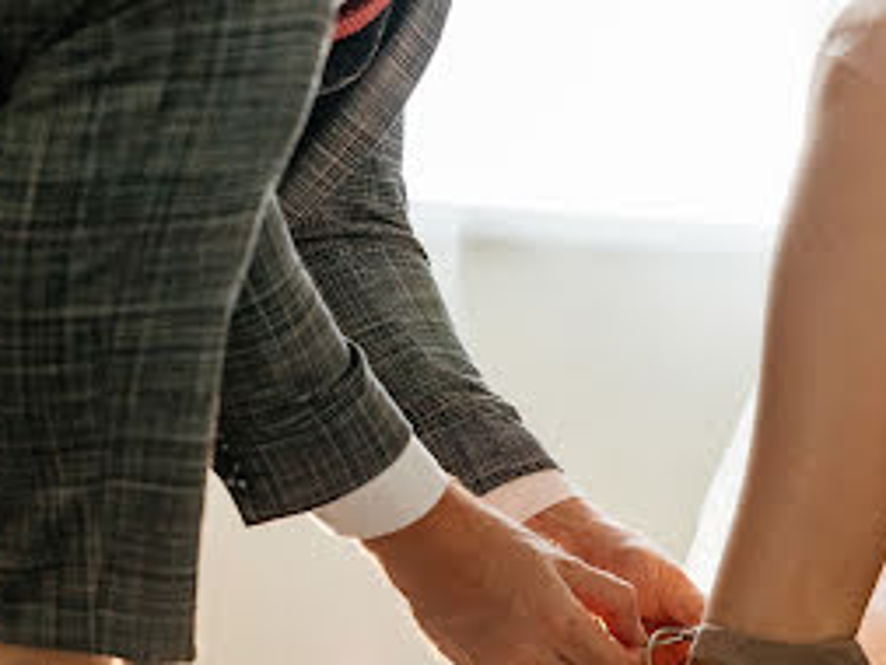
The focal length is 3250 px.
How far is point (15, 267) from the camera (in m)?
1.606
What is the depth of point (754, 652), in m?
1.890
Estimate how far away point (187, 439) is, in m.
1.606
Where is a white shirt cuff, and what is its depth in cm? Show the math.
Pixel: (390, 498)
Opposite edges: (330, 530), (439, 467)
Size in the image = sqrt((439 - 330)^2 + (530 - 467)^2) = 126 px
True size: about 7.0 cm
Depth = focal length * true size / size in the image = 3250 * 7.0 / 126 = 180.6 cm
